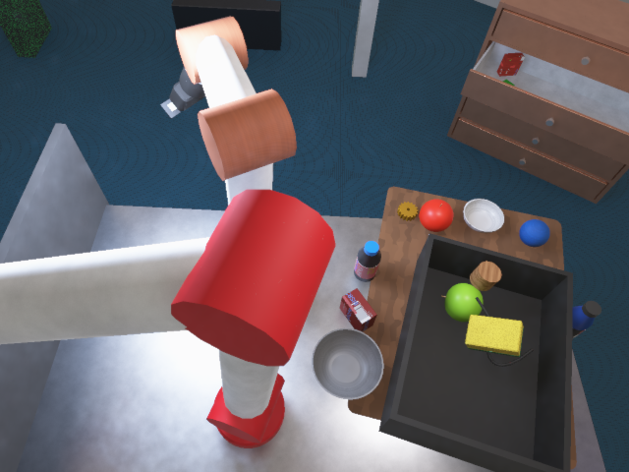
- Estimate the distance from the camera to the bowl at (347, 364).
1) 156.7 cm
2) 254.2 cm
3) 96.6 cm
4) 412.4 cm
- 3
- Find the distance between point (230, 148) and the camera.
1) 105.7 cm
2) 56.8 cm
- 2
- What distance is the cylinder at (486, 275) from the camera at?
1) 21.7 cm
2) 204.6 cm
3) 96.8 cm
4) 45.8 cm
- 3
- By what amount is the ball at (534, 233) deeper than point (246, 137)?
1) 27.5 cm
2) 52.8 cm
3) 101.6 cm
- 2
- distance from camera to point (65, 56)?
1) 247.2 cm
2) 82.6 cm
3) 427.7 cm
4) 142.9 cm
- 1
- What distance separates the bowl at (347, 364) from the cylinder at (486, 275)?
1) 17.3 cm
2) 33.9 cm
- 2
